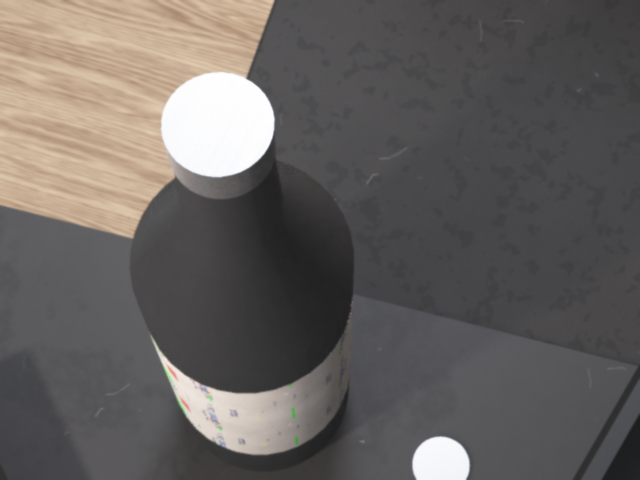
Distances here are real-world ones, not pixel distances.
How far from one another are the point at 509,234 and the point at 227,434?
18.3 cm

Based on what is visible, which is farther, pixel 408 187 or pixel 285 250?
pixel 408 187

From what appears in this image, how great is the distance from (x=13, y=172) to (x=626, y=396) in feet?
3.465

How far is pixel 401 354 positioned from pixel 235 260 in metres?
0.245

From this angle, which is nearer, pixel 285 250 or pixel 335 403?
pixel 285 250

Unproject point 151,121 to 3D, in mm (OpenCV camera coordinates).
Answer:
(-176, -124, 1603)

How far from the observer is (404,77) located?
745mm

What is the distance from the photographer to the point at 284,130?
737 millimetres

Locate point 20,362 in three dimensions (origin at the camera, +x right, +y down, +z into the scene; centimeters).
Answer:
(-13.7, 5.6, 69.8)

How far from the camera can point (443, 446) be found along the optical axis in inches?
26.86

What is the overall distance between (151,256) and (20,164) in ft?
3.692

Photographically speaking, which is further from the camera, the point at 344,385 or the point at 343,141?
the point at 343,141

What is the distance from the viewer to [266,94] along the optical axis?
2.438ft

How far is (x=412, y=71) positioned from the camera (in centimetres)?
74.6

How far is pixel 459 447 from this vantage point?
68.2cm

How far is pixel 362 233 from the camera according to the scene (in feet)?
2.360

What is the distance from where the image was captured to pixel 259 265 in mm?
470
